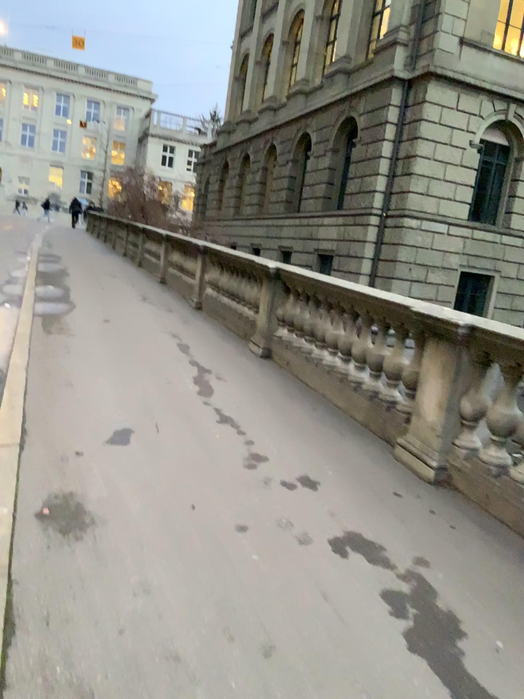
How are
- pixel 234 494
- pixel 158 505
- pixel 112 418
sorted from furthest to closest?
pixel 112 418 → pixel 234 494 → pixel 158 505

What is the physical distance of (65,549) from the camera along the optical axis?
252 cm

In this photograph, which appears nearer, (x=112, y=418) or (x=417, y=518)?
(x=417, y=518)

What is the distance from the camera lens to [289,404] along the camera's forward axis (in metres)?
4.98

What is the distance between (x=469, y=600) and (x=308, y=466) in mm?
1382

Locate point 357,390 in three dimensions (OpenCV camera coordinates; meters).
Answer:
(0.80, 0.40, 4.82)

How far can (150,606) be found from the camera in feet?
7.31

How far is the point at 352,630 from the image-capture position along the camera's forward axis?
224 centimetres

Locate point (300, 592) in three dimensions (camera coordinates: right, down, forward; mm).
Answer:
(164, 1048, 2436)

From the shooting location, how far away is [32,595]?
2.19 metres

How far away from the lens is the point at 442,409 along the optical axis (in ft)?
12.2

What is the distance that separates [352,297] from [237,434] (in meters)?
1.60

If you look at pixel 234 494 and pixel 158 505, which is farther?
pixel 234 494

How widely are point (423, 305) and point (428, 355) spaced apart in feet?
1.08

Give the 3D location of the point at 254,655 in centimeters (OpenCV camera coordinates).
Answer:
(-3, 110, 205)

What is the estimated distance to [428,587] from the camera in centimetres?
260

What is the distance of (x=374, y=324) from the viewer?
15.7 feet

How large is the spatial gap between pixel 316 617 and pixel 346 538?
2.21ft

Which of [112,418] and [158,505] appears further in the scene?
[112,418]

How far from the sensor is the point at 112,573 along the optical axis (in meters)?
2.39

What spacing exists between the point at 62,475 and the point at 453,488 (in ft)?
7.60

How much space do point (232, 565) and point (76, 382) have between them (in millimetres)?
2625

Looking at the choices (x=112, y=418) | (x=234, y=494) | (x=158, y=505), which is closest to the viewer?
(x=158, y=505)
